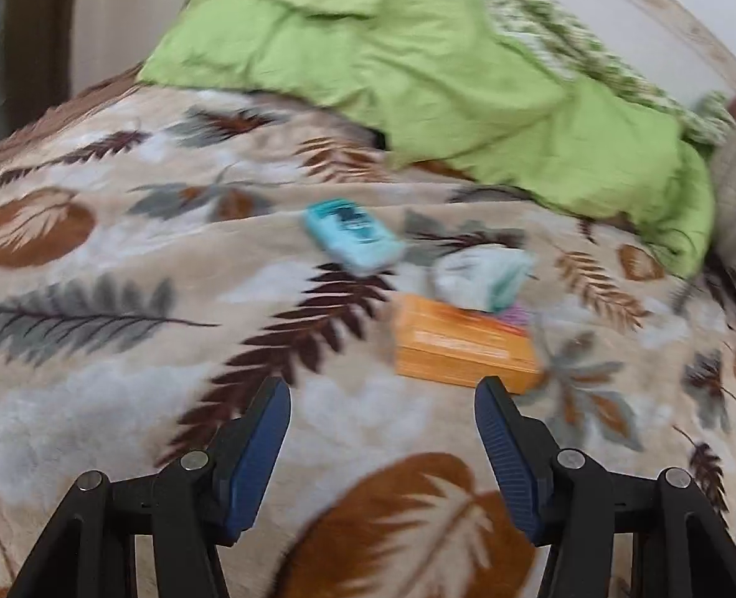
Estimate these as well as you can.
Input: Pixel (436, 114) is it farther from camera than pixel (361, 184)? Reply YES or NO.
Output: YES
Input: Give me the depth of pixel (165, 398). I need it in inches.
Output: 7.1 in
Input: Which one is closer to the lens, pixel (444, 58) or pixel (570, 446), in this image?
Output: pixel (570, 446)
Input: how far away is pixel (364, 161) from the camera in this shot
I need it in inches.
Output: 18.1 in
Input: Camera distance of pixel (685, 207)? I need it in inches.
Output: 21.0 in
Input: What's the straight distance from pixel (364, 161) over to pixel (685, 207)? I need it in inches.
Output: 24.3 in
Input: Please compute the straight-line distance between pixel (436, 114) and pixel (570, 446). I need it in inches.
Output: 16.5 in
